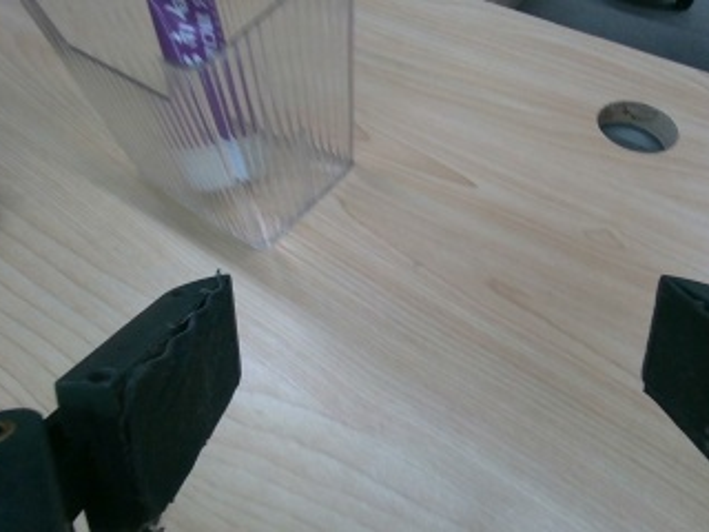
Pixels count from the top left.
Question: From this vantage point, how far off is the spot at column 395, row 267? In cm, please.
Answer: 23.8 centimetres.

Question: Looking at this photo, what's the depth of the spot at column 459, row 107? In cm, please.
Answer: About 30.4 centimetres.

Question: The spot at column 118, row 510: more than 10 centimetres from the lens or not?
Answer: No.

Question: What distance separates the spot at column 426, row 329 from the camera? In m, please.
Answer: Around 0.217 metres.

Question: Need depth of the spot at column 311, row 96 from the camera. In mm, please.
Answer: Somewhere near 212 millimetres.

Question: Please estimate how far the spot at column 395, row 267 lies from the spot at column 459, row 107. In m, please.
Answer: I'd say 0.130 metres.

